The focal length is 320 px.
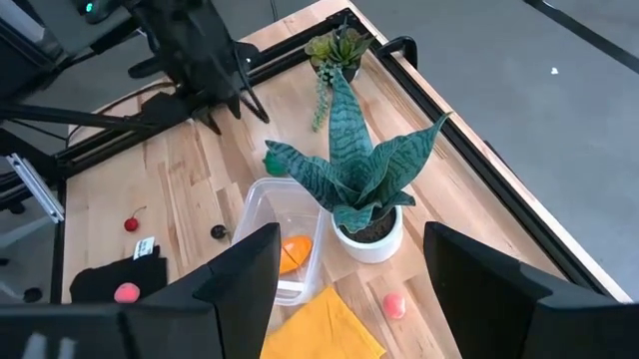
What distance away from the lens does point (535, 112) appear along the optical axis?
150.6cm

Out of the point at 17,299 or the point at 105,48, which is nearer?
the point at 105,48

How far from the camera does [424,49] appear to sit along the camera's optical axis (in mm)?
1859

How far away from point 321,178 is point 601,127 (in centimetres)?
159.4

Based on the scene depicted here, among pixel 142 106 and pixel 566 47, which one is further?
pixel 566 47

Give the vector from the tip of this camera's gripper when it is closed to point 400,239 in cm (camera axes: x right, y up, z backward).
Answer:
(9.6, -6.7, -35.3)

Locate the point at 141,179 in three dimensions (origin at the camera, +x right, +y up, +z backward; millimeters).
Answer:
(-378, 1, -658)

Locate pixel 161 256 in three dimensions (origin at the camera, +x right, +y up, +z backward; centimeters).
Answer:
(-28.6, -13.3, -55.7)

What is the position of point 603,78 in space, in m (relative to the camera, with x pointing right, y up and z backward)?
(1.311, 0.483, -1.514)

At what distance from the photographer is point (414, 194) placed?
1.676ft

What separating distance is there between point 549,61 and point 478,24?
1.500 ft

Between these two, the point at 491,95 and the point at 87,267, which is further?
the point at 491,95

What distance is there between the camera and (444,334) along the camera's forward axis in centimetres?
41.2

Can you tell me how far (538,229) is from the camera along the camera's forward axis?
0.434 metres

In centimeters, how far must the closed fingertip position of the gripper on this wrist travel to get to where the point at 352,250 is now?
34.4

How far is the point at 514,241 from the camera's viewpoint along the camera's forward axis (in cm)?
44.7

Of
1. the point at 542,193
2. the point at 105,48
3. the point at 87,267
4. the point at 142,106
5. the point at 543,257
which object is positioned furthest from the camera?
the point at 542,193

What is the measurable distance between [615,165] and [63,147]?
1890mm

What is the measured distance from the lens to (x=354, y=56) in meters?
0.581

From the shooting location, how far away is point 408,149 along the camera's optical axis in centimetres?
33.6

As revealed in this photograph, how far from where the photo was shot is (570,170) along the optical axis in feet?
4.403

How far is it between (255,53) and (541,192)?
133.2 cm

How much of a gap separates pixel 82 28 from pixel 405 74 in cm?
91.4

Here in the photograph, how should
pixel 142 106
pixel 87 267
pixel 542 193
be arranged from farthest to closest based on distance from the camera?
pixel 542 193 → pixel 142 106 → pixel 87 267

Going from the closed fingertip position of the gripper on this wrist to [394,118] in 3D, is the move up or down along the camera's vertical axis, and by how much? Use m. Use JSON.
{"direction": "up", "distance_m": 0.132}

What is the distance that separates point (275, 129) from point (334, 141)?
30.4 cm

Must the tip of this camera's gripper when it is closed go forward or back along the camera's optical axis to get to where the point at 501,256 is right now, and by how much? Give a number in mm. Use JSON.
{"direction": "back", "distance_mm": 31}
